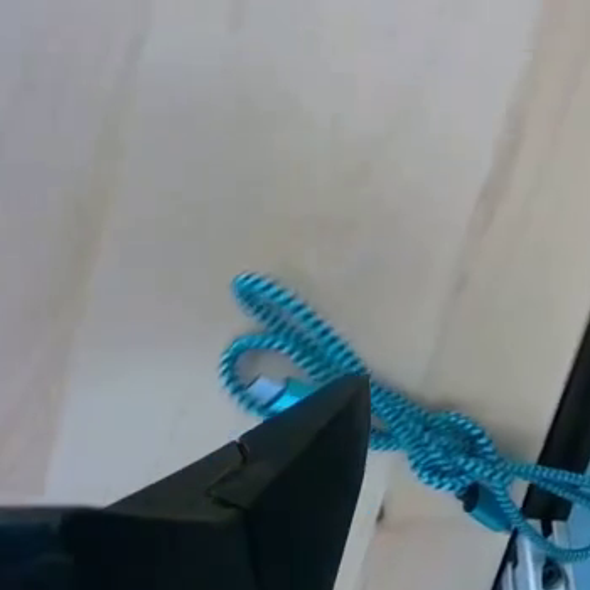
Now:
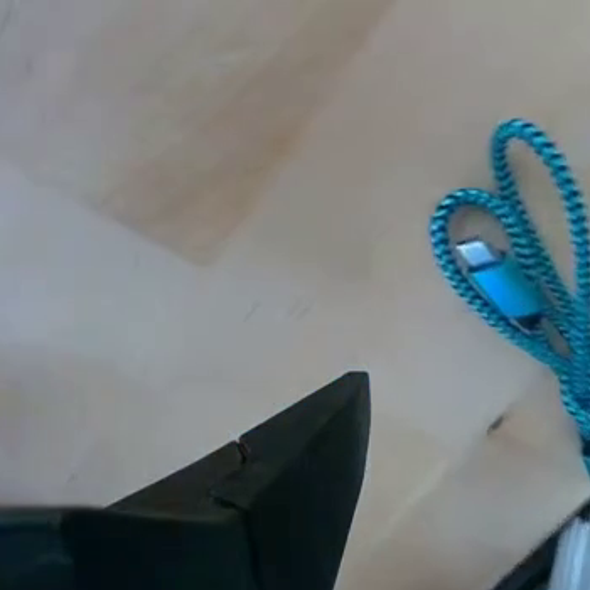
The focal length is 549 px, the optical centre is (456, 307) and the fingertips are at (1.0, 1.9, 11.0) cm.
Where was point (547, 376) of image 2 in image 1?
[404, 455]
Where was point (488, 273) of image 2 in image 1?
[281, 402]
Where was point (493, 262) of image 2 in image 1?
[281, 390]
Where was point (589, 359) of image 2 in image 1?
[415, 432]
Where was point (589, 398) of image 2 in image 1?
[434, 464]
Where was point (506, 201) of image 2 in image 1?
[278, 334]
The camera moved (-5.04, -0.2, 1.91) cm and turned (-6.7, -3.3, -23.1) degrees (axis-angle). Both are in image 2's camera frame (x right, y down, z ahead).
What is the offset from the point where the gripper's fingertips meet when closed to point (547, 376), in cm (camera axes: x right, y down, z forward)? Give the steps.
Match in image 1: (404, 455)
Lens distortion: small
Corrected for the turn = (404, 455) rotated by (6.7, 3.3, 23.1) degrees = (396, 364)
Disparity in x = 396 - 547 = -151 px
Pixels from centre = 396 - 456 = -60 px
Depth = (focal length * move right - pixels from centre * move ahead) / disparity = (549 * (-5.04) - (-60) * 1.91) / (-151) = (-2766.96 - (-114.6)) / (-151) = -2652.36 / (-151) = 17.6 cm
Right of the camera = (x - centre x) * depth / focal length = (547 - 456) * 17.6 / 549 = 2.9 cm
Down from the camera = (y - centre y) * depth / focal length = (376 - 307) * 17.6 / 549 = 2.2 cm
From the fingertips = (right, down, depth) - fingertips = (2.9, 2.2, 17.6) - (1.0, 1.9, 11.0) = (1.9, 0.3, 6.6) cm
Is that point where the fingertips would close? no
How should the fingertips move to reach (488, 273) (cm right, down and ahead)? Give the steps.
Match in image 1: (281, 402)
Lens distortion: small
Corrected for the turn = (281, 402) rotated by (6.7, 3.3, 23.1) degrees = (305, 270)
Disparity in x = 305 - 488 = -183 px
Pixels from centre = 305 - 456 = -151 px
Depth = (focal length * move right - pixels from centre * move ahead) / disparity = (549 * (-5.04) - (-151) * 1.91) / (-183) = (-2766.96 - (-288.41)) / (-183) = -2478.55 / (-183) = 13.5 cm
Right of the camera = (x - centre x) * depth / focal length = (488 - 456) * 13.5 / 549 = 0.8 cm
Down from the camera = (y - centre y) * depth / focal length = (273 - 307) * 13.5 / 549 = -0.8 cm
From the fingertips = (right, down, depth) - fingertips = (0.8, -0.8, 13.5) - (1.0, 1.9, 11.0) = (-0.2, -2.7, 2.5) cm
Is that point where the fingertips would close? no
